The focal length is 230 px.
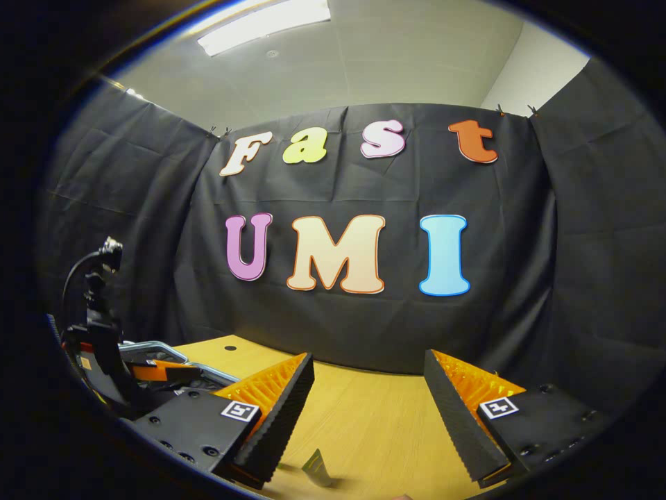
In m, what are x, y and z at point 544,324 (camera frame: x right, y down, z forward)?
(0.730, 0.302, 0.468)

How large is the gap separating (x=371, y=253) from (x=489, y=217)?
1.416 feet

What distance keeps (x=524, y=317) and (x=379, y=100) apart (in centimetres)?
248.6

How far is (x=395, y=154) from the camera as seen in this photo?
761 millimetres

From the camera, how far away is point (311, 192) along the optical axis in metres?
0.841

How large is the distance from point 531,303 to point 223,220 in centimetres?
132.1

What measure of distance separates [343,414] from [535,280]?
30.15 inches

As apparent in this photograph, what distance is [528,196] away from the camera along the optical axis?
54.0cm

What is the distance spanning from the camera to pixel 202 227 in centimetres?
99.5

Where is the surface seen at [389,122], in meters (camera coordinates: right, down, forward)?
(0.216, -0.630, 0.795)

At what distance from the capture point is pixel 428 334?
24.51 inches

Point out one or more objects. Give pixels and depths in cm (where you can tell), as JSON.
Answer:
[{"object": "suitcase", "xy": [141, 348]}, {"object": "wooden table", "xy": [370, 423], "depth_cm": 38.1}]

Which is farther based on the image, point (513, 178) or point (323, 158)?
point (323, 158)

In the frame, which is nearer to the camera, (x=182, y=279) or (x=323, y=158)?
(x=323, y=158)

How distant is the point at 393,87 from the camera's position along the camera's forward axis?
160.0 centimetres

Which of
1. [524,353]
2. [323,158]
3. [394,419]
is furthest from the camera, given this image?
[323,158]

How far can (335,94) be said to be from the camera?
181.1 cm

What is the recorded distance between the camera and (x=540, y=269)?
504 mm
